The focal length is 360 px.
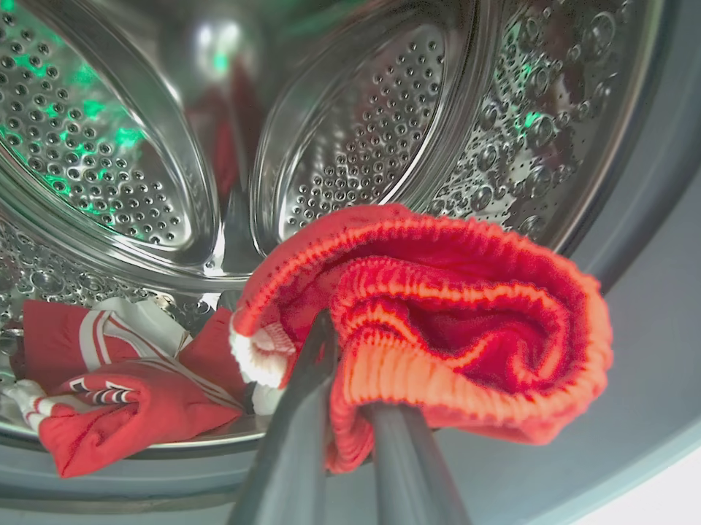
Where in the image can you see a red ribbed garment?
(458,305)

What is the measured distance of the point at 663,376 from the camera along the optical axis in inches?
4.15

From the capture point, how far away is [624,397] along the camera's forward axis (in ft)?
0.369

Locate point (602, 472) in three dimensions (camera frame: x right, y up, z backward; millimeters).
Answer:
(86, -71, -116)

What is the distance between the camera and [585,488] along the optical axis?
11.8cm

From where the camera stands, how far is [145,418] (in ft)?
0.498

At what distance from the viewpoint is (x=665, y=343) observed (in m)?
0.105

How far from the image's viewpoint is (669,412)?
10.5cm

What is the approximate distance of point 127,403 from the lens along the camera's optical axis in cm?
15.5

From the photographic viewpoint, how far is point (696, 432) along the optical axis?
0.325 feet
